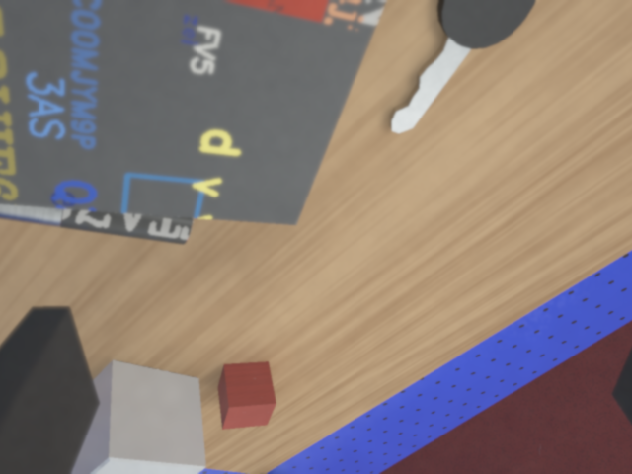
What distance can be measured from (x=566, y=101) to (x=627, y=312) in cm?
16.9

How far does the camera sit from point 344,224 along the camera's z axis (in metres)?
0.18

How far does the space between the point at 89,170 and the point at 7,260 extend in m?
0.08

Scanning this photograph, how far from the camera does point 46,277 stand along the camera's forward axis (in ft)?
0.54

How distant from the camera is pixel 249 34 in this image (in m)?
0.09

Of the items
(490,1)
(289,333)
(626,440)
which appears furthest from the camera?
(626,440)

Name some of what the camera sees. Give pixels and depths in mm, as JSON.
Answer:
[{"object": "key", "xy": [456, 43], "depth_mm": 134}, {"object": "cube", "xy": [246, 395], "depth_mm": 219}, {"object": "box", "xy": [163, 102], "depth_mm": 94}]

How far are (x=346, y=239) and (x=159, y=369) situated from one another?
0.326 ft

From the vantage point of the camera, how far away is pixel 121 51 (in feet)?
0.28

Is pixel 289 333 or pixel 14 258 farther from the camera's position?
pixel 289 333

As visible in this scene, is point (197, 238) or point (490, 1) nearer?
point (490, 1)

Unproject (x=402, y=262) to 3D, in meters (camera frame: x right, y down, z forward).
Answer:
(0.033, 0.010, 0.202)

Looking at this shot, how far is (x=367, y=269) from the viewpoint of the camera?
200mm

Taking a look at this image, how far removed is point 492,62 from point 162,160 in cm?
9.5

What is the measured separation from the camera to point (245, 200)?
11.6 centimetres

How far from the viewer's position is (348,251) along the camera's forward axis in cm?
19.0

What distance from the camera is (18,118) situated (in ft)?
0.30

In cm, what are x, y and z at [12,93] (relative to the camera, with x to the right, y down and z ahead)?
(-5.1, -2.4, 8.7)
